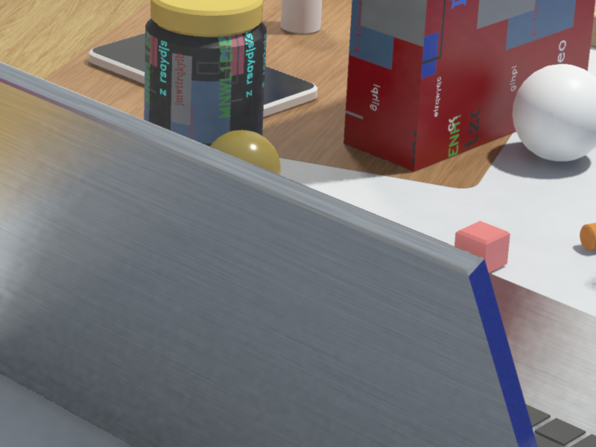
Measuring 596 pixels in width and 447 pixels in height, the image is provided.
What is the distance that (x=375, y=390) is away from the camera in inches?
27.33

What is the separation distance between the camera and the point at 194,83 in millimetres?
1143

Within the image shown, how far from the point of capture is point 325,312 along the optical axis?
679mm

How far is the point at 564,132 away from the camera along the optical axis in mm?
1179

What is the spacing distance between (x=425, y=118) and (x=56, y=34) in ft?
7.47

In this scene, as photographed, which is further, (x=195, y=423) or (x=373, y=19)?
(x=373, y=19)

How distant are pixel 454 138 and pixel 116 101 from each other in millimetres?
213

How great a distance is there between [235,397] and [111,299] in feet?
0.20

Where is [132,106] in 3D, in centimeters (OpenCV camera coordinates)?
(-10.1, -7.2, 126.1)

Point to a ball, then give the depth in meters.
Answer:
[557,112], 1.177 meters

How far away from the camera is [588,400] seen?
3.033 ft

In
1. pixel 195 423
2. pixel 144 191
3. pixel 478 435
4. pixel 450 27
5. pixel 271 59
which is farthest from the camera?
pixel 271 59

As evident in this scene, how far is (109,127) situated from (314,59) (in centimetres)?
66.8

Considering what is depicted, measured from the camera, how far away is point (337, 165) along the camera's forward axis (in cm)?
119.0

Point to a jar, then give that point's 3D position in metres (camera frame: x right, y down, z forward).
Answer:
[205, 67], at (-0.051, -0.086, 1.139)

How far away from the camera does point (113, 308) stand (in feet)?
2.63

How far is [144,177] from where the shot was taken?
0.70 m

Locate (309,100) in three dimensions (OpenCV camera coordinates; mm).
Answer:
(7, -76, 1279)

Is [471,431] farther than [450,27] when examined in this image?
No
